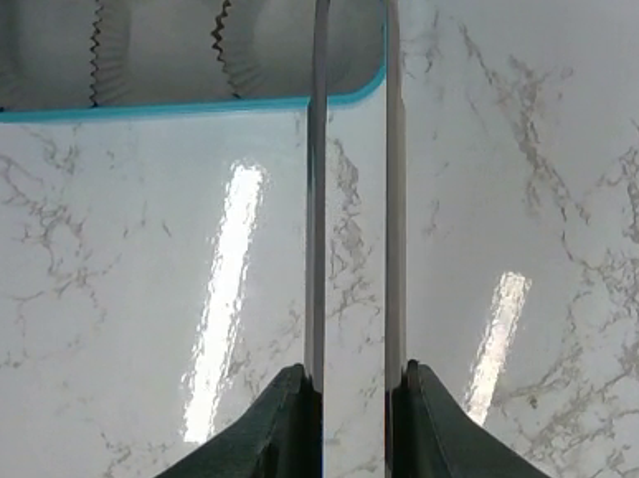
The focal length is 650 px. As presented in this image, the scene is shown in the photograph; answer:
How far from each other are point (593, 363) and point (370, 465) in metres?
0.138

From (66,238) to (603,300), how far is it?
0.287m

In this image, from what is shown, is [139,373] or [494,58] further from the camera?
[139,373]

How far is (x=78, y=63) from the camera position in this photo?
32.6 cm

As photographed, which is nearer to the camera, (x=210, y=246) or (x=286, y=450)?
(x=286, y=450)

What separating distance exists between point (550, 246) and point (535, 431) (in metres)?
0.107

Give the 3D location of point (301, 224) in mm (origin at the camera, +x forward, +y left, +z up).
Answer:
(340, 9, 7)

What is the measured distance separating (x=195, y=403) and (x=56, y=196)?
0.428 ft

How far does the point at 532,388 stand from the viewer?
35.0cm

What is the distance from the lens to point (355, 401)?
1.162 ft

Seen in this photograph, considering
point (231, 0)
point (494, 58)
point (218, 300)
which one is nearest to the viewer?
point (231, 0)

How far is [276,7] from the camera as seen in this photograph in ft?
0.989

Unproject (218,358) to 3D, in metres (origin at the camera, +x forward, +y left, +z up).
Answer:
(0.353, 0.055, -0.066)

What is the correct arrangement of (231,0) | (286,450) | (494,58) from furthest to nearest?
(494,58) > (231,0) > (286,450)

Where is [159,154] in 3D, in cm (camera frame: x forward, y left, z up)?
(33.7, 8.0, 4.2)

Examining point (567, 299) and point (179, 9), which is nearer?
point (179, 9)

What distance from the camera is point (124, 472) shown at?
0.366 meters

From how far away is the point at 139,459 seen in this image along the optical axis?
1.195 feet

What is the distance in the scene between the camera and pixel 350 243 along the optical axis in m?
0.340

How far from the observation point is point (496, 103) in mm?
327

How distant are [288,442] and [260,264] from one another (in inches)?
9.69

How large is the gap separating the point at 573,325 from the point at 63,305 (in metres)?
0.275

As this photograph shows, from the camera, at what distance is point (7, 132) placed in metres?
0.338
